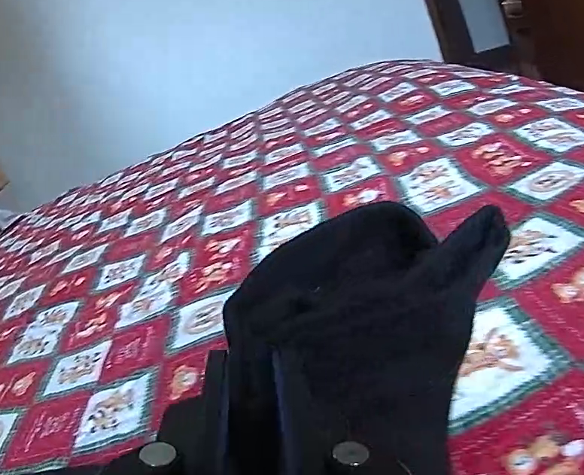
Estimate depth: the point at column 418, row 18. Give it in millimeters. About 2255 mm.
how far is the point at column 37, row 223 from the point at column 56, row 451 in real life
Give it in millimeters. About 1108 mm.
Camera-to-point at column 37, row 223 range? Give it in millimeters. About 1258 mm.
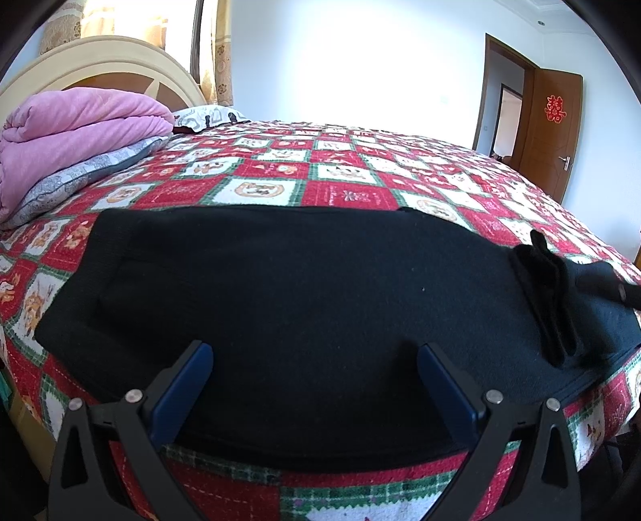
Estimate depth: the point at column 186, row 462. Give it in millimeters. About 63 mm.
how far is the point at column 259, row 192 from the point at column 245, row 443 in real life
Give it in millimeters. About 217 mm.
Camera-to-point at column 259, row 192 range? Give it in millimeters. About 236 mm.
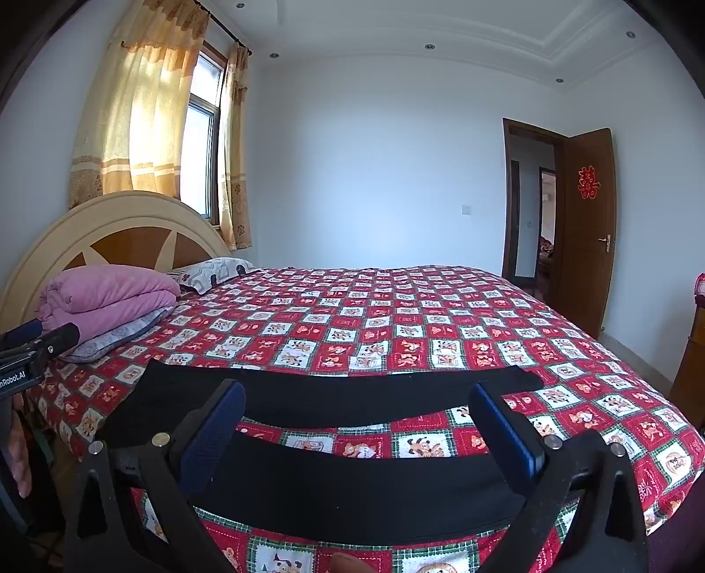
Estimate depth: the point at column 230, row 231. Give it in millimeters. About 1792 mm.
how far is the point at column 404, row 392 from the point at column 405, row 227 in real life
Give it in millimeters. About 2116 mm.
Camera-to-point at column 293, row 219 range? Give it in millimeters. About 2407 mm.
